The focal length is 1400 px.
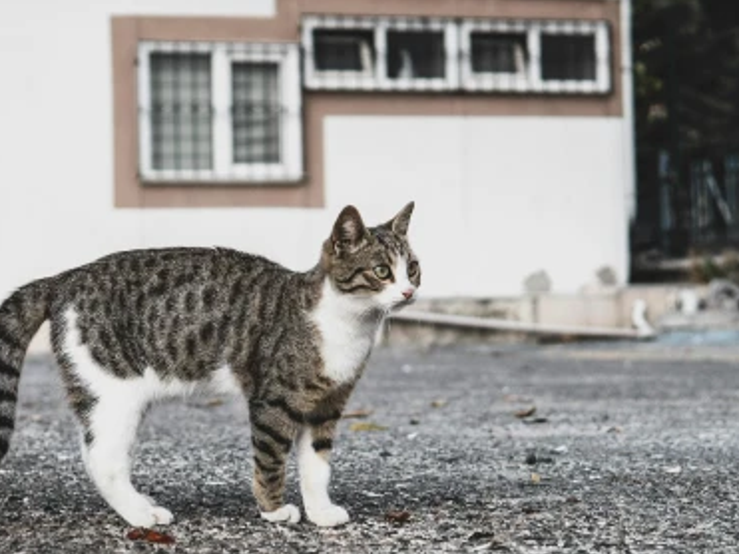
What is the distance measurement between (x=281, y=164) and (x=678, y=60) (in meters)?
5.56

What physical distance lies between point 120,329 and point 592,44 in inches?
462

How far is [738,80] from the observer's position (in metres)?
17.3

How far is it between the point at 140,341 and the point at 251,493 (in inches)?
26.2

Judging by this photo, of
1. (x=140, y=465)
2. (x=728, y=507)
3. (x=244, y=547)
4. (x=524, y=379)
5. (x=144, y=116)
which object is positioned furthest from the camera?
(x=144, y=116)

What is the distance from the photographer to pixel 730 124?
58.0 ft

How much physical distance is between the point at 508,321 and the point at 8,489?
400 inches

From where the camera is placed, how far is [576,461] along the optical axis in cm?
419

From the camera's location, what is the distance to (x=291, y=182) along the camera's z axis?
12930 mm

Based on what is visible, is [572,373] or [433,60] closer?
[572,373]

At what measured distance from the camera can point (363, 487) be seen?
3647 millimetres

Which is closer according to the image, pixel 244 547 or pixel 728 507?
pixel 244 547

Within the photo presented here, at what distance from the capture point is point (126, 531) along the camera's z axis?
2.88 meters

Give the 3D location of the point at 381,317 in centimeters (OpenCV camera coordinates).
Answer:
(3, 9, 317)

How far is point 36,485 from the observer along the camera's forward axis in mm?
3611

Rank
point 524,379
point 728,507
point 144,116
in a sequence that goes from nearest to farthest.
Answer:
point 728,507
point 524,379
point 144,116

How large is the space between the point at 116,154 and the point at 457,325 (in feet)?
11.8

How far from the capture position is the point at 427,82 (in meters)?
13.5

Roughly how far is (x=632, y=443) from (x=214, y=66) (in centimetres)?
886

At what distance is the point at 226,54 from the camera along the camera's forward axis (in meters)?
12.9

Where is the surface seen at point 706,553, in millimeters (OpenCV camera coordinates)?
(618, 511, 2659)

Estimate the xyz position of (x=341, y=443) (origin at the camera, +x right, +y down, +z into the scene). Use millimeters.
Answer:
(-96, 571, 4816)

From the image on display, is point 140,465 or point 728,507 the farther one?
point 140,465
